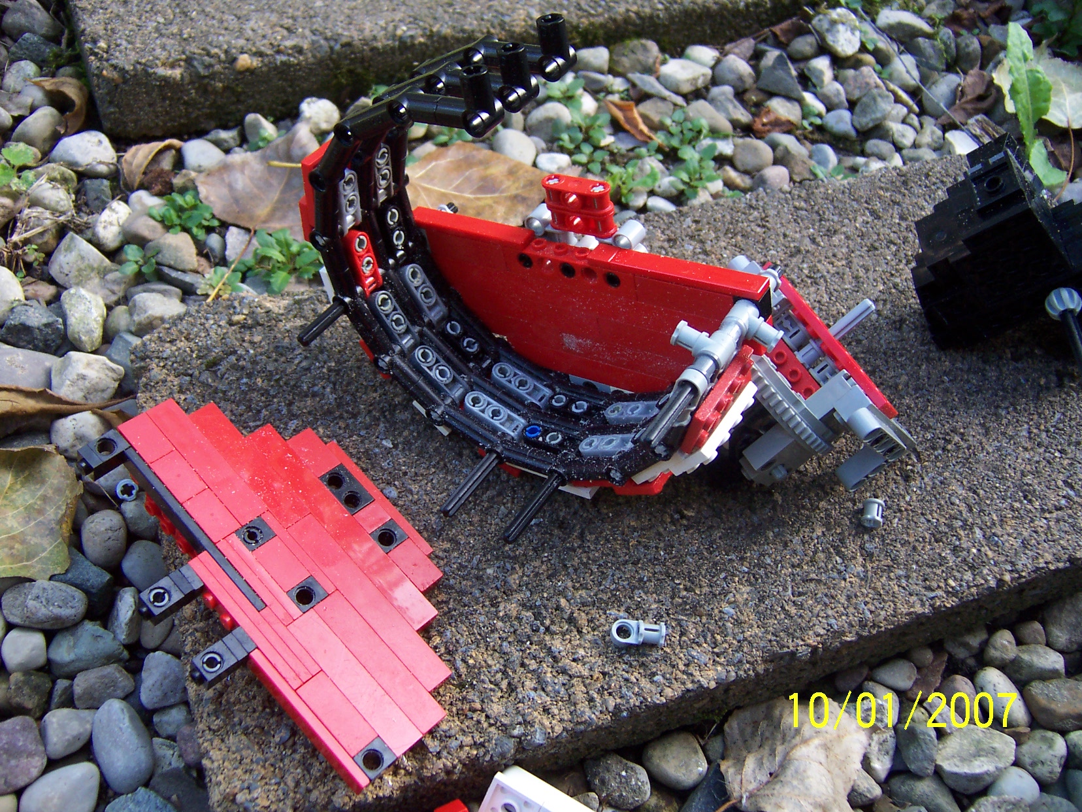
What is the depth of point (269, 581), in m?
0.300
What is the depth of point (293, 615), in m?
0.300
